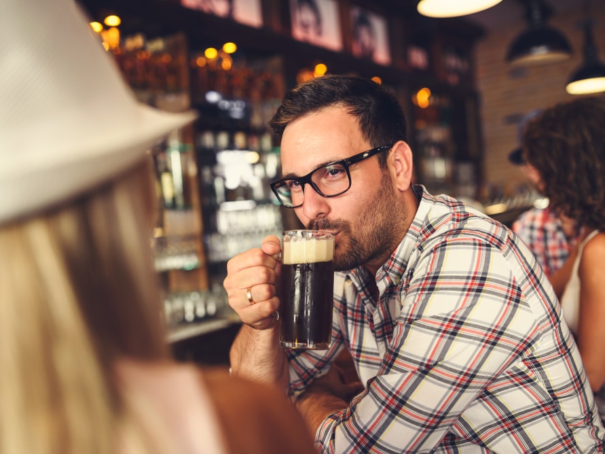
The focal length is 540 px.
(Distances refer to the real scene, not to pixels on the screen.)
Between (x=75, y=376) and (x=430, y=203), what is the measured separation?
1110 millimetres

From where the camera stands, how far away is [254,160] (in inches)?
178

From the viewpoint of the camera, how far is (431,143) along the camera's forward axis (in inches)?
274

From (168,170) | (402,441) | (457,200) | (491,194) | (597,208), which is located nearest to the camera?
(402,441)

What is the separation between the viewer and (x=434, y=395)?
112 centimetres

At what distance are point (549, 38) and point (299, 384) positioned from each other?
3.89 metres

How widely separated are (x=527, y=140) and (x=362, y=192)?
1176 millimetres

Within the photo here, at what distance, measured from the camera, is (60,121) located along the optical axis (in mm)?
510

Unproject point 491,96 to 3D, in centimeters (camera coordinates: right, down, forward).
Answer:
(274, -189, 778)

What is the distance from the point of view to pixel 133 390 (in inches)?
22.1

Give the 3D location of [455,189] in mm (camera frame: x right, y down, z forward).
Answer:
(2053, -497, 7231)

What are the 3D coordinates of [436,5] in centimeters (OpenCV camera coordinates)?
(67, -111, 269)

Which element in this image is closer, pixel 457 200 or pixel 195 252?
pixel 457 200

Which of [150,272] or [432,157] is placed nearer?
[150,272]

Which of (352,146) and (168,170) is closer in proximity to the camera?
(352,146)

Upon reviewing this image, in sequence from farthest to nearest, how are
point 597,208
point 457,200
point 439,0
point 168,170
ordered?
point 168,170 > point 439,0 > point 597,208 > point 457,200

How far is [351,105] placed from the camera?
151cm

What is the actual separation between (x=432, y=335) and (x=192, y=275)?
3.09m

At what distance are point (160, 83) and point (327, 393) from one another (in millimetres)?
3035

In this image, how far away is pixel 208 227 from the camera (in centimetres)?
411

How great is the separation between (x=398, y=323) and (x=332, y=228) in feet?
1.18

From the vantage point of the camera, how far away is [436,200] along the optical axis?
4.80 feet

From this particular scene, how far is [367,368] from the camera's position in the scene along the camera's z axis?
5.13 feet
